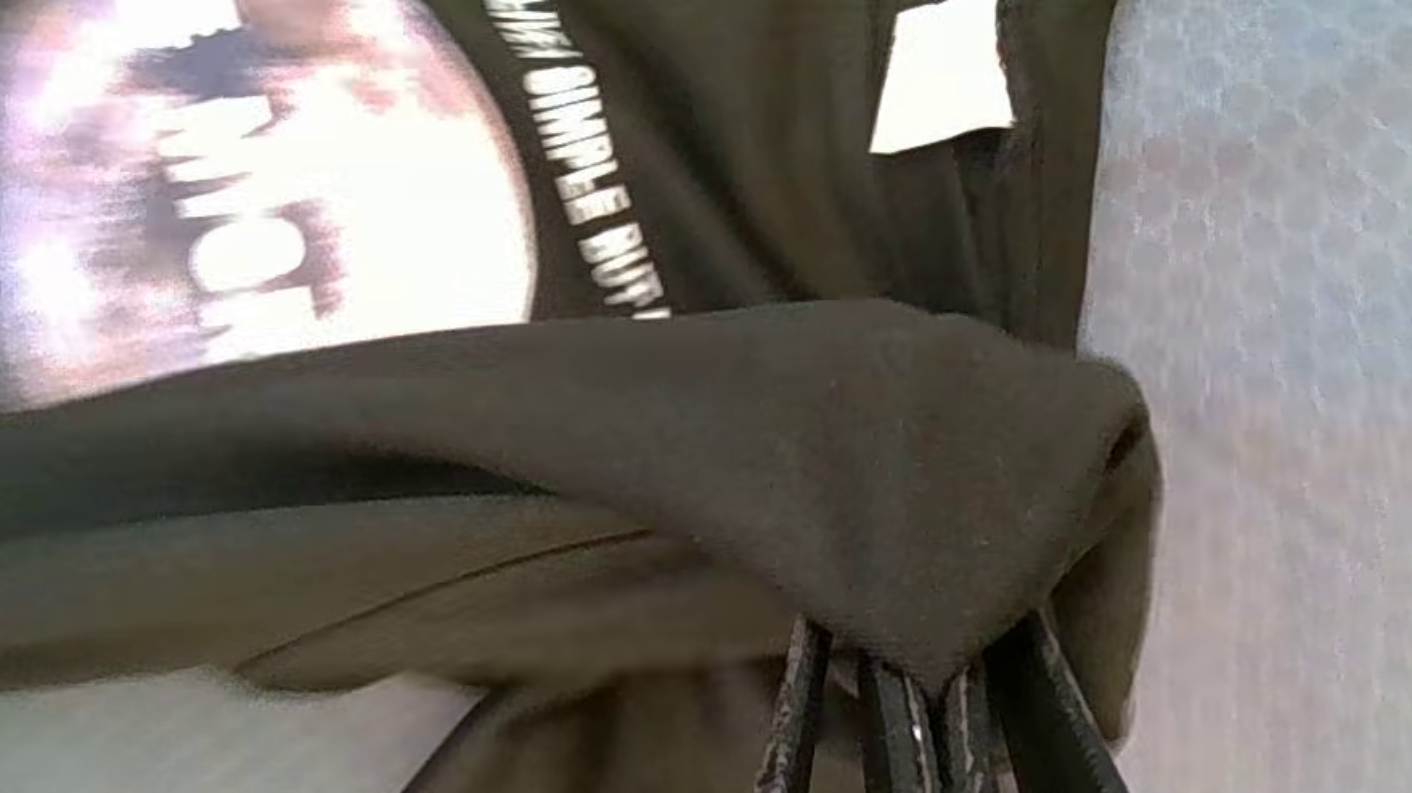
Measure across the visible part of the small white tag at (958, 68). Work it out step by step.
True span ≈ 2.1 cm
Edge pixels: (885, 78), (1001, 63)
Span in pixels = sqrt((1001 - 885)^2 + (78 - 63)^2) = 117 px
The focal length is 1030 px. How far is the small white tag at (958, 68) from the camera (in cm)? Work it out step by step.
Depth = focal length * true span / span in pixels = 1030 * 2.1 / 117 = 18.5 cm
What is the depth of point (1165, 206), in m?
0.190
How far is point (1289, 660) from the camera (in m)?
0.204
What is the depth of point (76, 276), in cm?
22.6
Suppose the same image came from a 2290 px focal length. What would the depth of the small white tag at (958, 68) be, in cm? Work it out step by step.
Depth = focal length * true span / span in pixels = 2290 * 2.1 / 117 = 41.1 cm
